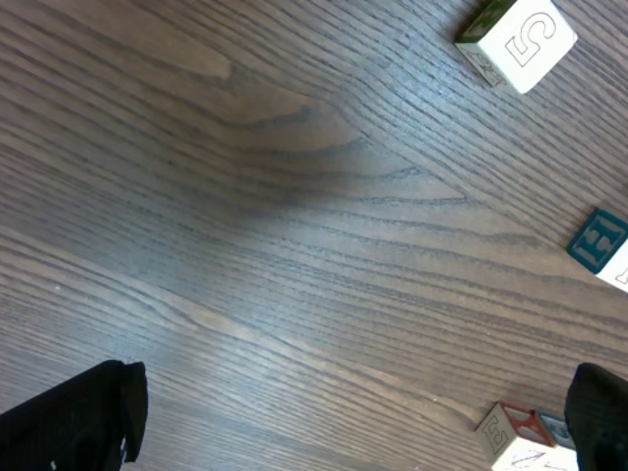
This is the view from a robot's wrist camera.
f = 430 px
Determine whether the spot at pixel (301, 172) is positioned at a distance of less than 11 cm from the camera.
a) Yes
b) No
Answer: b
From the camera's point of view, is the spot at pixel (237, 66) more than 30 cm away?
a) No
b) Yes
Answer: a
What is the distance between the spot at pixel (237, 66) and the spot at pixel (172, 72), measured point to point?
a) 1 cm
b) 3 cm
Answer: b
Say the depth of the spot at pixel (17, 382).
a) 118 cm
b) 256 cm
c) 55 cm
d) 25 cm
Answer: d
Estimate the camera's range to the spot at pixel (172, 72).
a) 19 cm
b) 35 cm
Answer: a
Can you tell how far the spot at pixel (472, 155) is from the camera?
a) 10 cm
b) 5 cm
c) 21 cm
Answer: c
